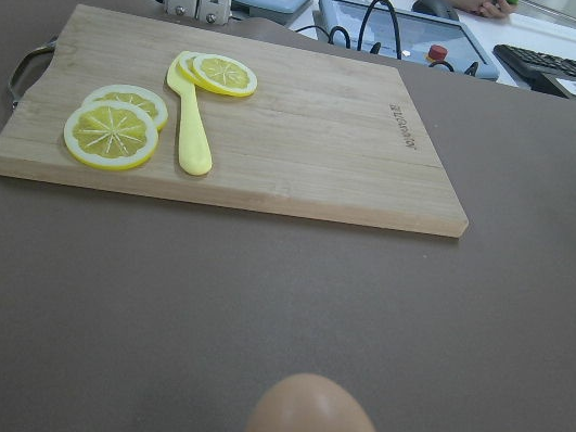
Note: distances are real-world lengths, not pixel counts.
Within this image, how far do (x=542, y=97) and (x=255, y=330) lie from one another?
1.745 ft

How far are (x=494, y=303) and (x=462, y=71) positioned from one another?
57.4 centimetres

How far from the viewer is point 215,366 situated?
25.8 centimetres

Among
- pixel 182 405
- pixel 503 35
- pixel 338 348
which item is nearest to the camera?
pixel 182 405

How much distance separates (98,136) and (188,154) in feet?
0.19

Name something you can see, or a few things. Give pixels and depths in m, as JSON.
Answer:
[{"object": "egg", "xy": [310, 423], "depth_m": 0.155}]

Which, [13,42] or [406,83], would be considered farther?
[406,83]

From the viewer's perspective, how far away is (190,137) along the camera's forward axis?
1.147 feet

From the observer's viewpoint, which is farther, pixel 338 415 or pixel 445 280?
pixel 445 280

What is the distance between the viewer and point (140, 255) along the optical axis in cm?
29.7

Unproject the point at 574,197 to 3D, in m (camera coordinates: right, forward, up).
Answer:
(0.265, 0.473, 0.018)

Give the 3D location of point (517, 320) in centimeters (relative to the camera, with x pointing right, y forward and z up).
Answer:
(15.2, 33.8, -6.9)

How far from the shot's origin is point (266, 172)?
35.7 cm

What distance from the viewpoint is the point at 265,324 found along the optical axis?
0.935 feet

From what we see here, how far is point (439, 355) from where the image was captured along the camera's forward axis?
11.82 inches

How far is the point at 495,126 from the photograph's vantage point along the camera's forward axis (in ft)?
1.77

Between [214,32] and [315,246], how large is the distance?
27.5cm

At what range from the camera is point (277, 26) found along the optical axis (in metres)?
0.58
